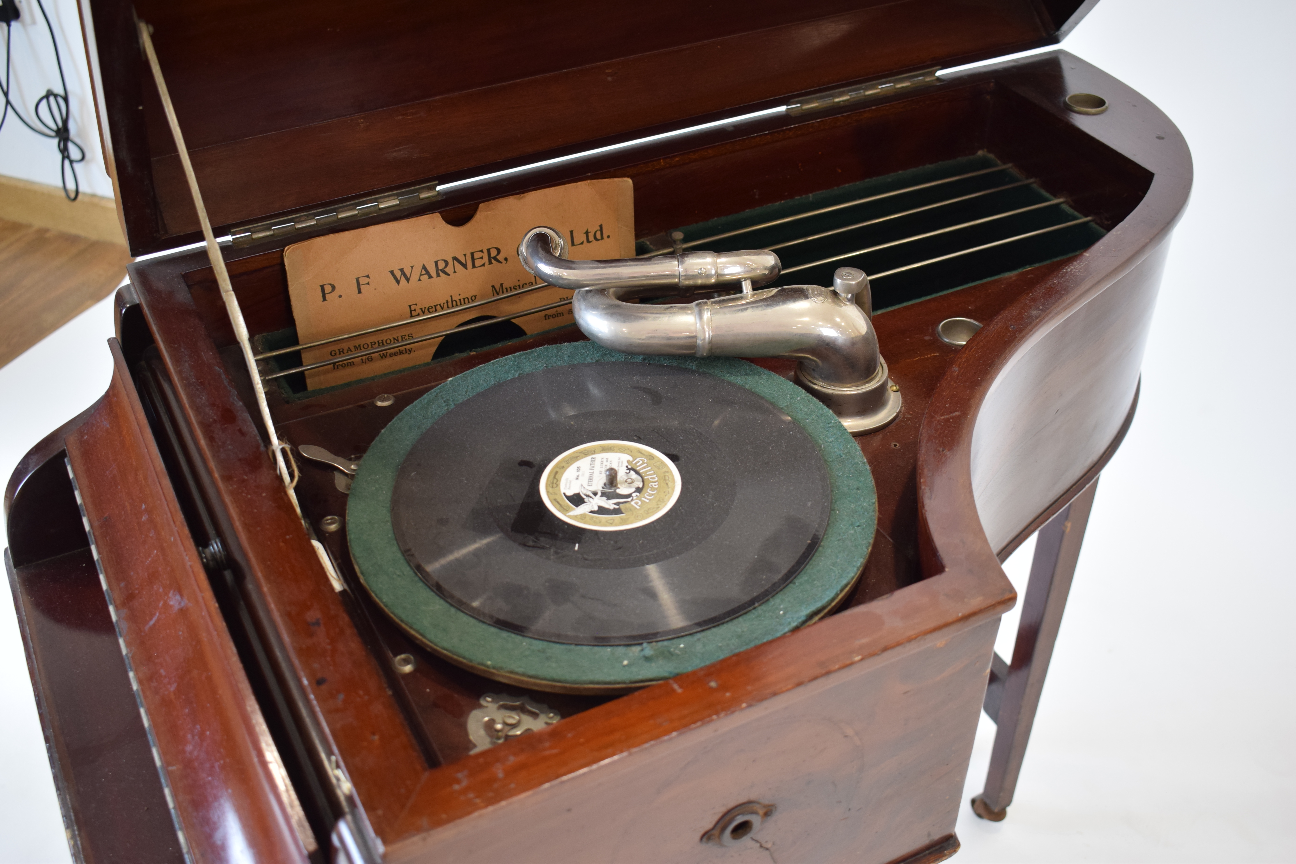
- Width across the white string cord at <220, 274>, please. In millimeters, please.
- 7 millimeters.
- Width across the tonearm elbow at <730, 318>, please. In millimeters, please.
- 68 millimeters.
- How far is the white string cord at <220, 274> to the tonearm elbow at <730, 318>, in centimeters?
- 30.5 centimeters.
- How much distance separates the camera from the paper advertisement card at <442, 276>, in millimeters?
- 1221 millimeters.
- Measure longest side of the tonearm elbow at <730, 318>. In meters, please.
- 0.240 meters.
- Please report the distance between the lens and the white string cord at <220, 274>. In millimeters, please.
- 1023 millimeters.
